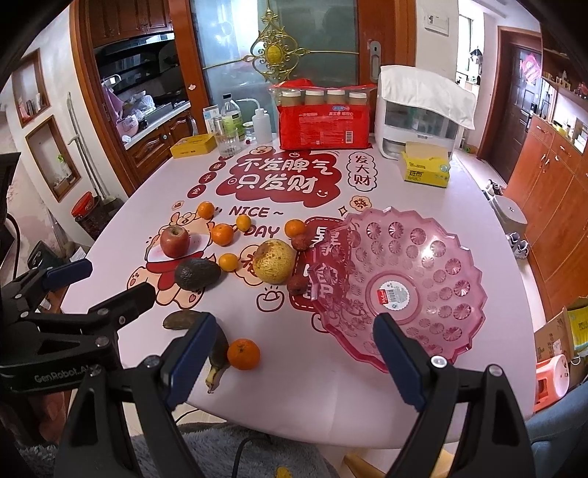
Operator: How far off is the spot at pixel (369, 143) from whoever took this picture?
Robot: 25.8 inches.
Operator: How far off is the spot at pixel (103, 223) from whoever took this picture?
Robot: 46.0 inches.
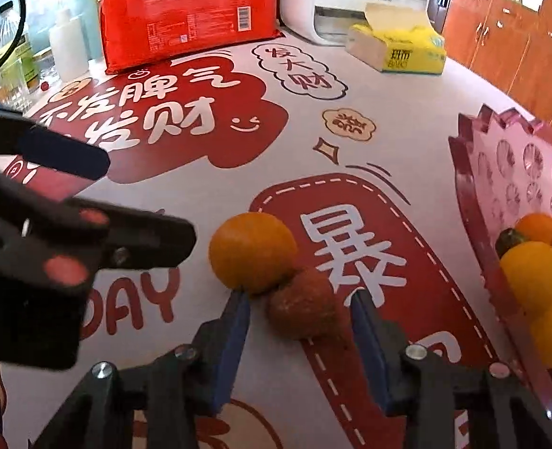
Operator: How far off is the spot at pixel (294, 218) from whoever took this picture?
Robot: 6.7 inches.
Operator: How far off is the spot at pixel (380, 5) from whoever took this picture?
Robot: 12.6 inches.
